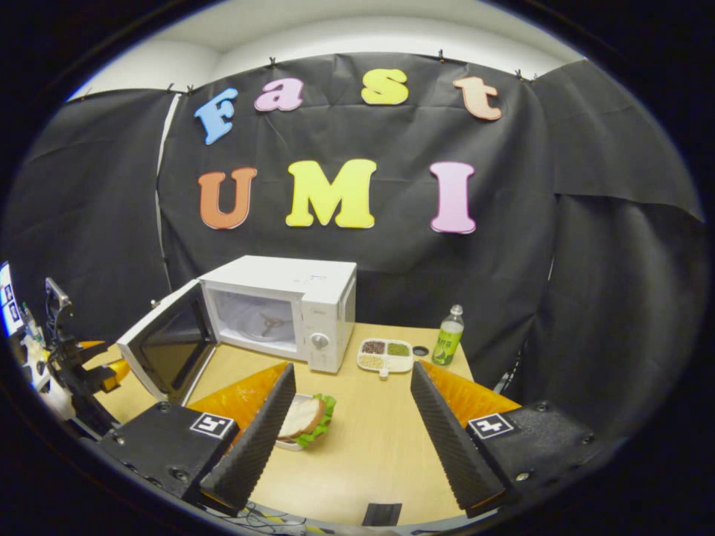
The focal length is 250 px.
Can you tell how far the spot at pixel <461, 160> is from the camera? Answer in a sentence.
The distance between the lens and the spot at pixel <461, 160> is 0.751 meters.
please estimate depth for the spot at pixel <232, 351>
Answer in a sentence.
The camera's distance to the spot at pixel <232, 351> comes out to 0.627 meters.
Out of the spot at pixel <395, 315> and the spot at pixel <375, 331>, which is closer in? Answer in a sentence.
When the spot at pixel <395, 315> and the spot at pixel <375, 331> are compared by distance to the camera, the closer is the spot at pixel <375, 331>.
